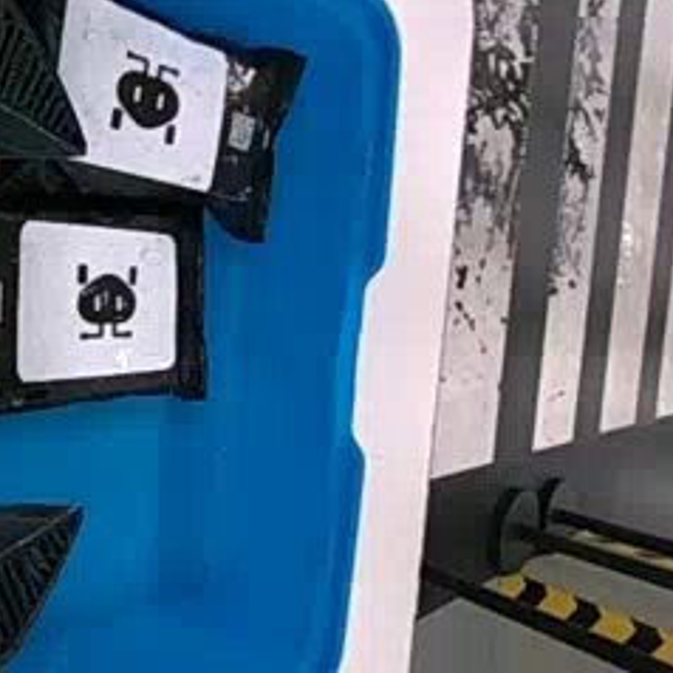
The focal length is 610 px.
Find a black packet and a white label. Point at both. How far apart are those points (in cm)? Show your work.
Black packet: at (24, 309), depth ~ 21.8 cm
White label: at (94, 270), depth ~ 23.5 cm
Offset in the image plane ~ 2.5 cm
Depth offset = 23.5 - 21.8 = 1.7 cm
Straight-line distance = sqrt(offset in the image plane**2 + depth offset**2) = sqrt(2.5**2 + 1.7**2) = 3.0 cm
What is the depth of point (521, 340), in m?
2.246
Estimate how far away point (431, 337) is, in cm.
44.5
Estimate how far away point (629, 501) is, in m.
3.366
